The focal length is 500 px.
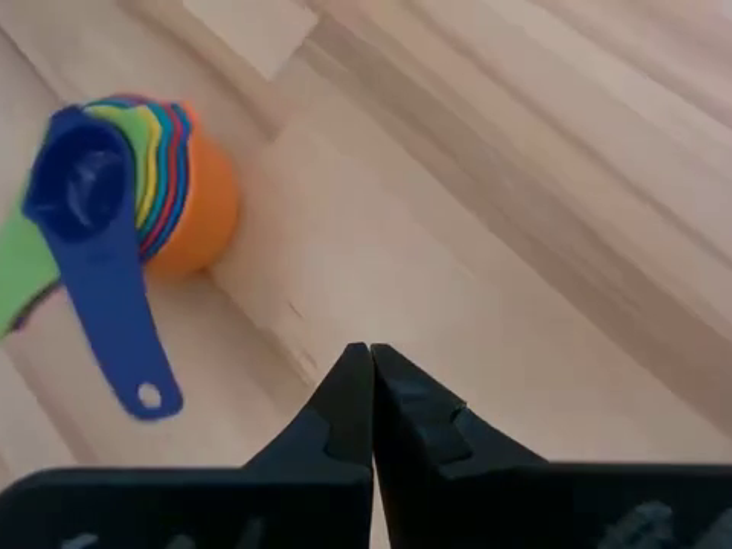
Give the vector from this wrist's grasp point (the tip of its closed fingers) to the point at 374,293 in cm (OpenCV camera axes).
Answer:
(0.2, -1.0, 12.5)

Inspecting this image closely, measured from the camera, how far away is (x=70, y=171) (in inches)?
8.06

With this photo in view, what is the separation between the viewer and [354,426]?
6.8 cm

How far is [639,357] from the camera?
20.6 cm

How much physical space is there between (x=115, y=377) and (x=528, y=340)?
0.171 m

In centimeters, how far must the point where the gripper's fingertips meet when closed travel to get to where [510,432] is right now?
13.0

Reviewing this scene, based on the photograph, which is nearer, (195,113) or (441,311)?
(441,311)

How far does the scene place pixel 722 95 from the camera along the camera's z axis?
0.677 feet

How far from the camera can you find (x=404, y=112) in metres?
0.238

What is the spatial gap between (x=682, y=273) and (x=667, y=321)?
1.9cm

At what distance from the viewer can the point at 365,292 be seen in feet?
0.774

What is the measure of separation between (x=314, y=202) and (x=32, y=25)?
0.239 meters

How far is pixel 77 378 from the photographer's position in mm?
274

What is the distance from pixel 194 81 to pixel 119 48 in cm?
6.2

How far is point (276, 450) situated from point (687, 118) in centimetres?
22.0

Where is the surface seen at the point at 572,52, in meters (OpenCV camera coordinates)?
(0.089, -0.096, 0.221)

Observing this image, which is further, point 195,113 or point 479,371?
point 195,113

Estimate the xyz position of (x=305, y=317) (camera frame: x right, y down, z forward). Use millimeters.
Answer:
(-30, 21, 242)

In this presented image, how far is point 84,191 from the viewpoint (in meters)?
0.203

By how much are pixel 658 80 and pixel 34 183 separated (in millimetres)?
264

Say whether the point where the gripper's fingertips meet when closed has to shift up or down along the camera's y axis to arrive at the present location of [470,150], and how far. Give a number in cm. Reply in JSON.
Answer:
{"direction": "up", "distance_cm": 7.5}

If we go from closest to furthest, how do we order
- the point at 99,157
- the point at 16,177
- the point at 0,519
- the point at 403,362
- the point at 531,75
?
the point at 0,519 → the point at 403,362 → the point at 99,157 → the point at 531,75 → the point at 16,177

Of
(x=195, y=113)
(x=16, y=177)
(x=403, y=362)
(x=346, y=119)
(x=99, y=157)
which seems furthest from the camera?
(x=16, y=177)

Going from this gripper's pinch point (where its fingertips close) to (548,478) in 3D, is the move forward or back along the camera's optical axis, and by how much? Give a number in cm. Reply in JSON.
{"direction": "back", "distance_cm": 7.1}

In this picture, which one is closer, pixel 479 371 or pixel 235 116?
pixel 479 371

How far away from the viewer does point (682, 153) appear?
0.682 ft

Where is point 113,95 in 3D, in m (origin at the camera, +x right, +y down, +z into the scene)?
(-0.151, -0.107, 0.284)
